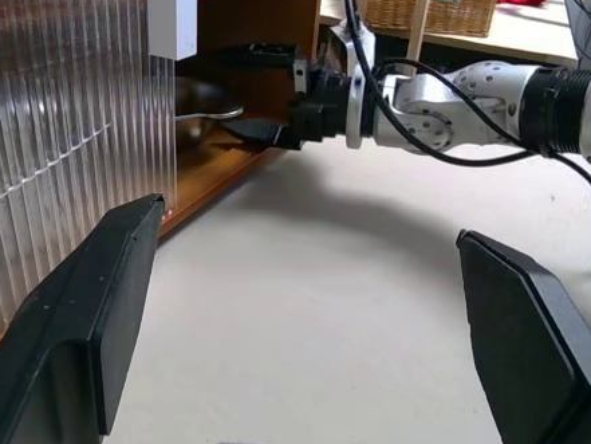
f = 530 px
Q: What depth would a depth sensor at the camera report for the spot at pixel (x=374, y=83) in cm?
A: 38.7cm
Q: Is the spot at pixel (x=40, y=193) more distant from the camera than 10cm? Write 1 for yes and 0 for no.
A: 1
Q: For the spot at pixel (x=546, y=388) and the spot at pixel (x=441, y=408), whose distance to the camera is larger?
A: The spot at pixel (x=441, y=408)
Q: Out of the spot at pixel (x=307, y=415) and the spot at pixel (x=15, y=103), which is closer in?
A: The spot at pixel (x=15, y=103)
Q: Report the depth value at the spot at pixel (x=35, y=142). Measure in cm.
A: 22.3cm
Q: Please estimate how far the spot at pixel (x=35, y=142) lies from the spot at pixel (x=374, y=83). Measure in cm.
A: 24.8cm
